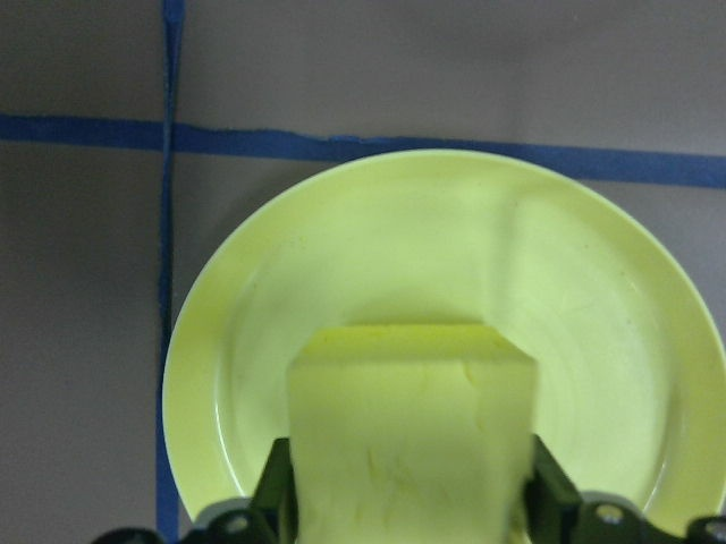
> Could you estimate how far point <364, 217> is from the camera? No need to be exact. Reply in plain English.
About 184 mm from the camera.
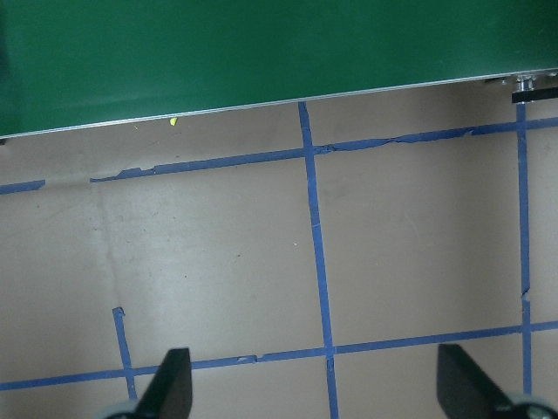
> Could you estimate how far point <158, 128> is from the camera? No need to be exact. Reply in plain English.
About 451 mm from the camera.
